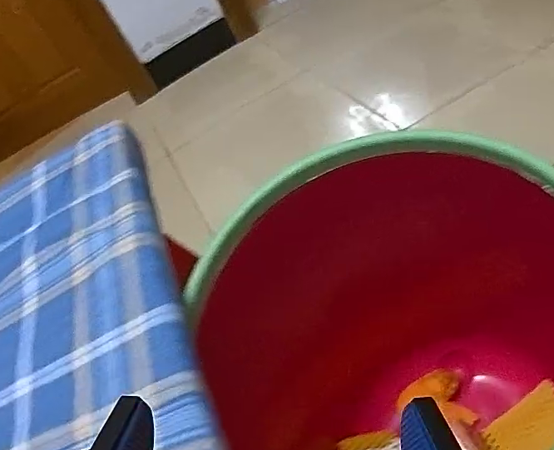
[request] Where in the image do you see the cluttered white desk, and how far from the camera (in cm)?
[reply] not in this picture
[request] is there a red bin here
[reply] yes
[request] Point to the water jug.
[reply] not in view
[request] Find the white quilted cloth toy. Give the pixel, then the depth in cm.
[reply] no white quilted cloth toy in this image
